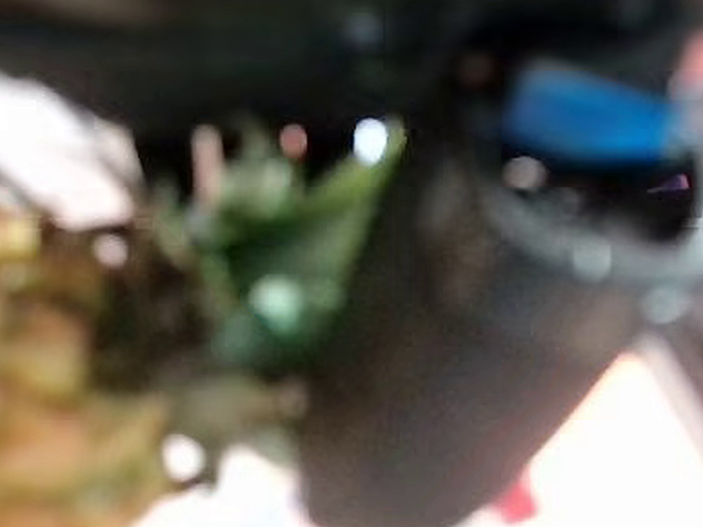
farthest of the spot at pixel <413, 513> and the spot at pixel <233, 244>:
The spot at pixel <233, 244>.
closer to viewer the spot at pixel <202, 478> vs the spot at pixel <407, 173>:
The spot at pixel <407, 173>.
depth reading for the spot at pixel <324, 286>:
0.11 m.
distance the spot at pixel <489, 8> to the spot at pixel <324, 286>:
0.06 m.
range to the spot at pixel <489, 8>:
0.06 m.
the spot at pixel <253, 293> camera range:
0.12 m.
